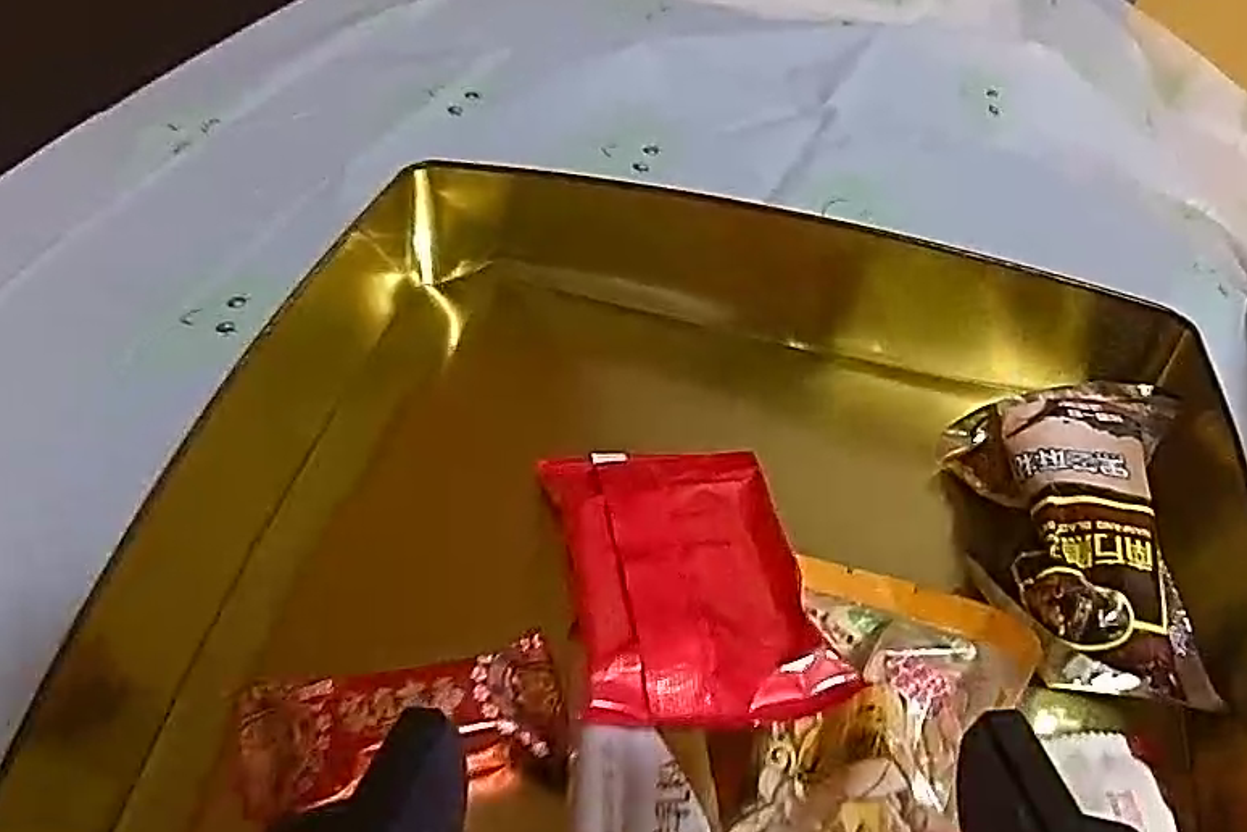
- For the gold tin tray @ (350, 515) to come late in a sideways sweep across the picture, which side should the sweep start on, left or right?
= right
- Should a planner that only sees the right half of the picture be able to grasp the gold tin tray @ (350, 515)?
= no
